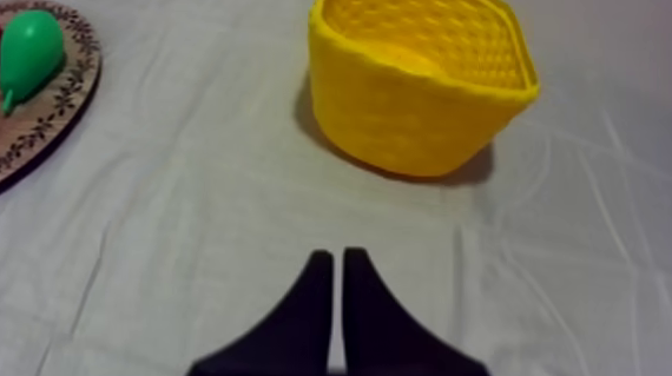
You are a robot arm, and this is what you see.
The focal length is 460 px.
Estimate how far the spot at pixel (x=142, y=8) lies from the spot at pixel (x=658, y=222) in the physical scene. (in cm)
Approx. 62.1 cm
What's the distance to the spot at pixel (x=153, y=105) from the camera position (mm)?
Approx. 356 mm
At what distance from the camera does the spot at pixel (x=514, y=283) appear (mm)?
Approx. 325 mm
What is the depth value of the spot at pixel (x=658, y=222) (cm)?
Approx. 41.8 cm
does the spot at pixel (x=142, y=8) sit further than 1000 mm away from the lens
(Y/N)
N
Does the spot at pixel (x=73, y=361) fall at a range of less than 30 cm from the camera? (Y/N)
Y
